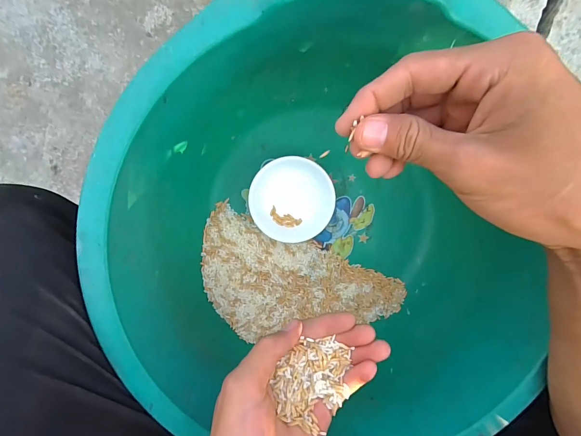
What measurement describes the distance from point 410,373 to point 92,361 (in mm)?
269

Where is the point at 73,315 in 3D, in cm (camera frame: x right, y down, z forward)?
(-13.5, 6.1, 20.3)

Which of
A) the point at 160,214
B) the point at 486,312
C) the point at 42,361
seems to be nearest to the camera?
the point at 42,361

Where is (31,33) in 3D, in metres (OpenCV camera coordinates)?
(-0.482, -0.343, 0.604)

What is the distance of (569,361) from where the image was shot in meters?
0.199

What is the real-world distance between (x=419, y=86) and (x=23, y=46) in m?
0.757

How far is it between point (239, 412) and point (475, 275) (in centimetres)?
26.4

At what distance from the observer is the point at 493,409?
244 millimetres

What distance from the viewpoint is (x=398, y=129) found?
160 millimetres

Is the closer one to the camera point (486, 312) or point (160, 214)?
point (160, 214)

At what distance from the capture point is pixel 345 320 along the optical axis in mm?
238

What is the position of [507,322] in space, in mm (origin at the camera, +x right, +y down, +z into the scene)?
(191, 93, 287)

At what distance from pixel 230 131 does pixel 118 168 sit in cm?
14.6

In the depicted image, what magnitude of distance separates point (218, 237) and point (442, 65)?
0.268m

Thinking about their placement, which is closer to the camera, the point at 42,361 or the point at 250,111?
the point at 42,361

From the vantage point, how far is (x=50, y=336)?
18.9cm

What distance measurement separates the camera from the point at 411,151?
16.0 cm

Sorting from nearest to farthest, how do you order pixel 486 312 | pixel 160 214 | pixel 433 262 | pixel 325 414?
1. pixel 325 414
2. pixel 160 214
3. pixel 486 312
4. pixel 433 262

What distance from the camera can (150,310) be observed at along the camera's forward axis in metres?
0.253

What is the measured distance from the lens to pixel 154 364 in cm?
23.4

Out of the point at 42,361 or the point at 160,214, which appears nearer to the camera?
the point at 42,361

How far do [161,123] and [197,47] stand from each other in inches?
2.20

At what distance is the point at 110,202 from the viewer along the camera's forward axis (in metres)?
0.200
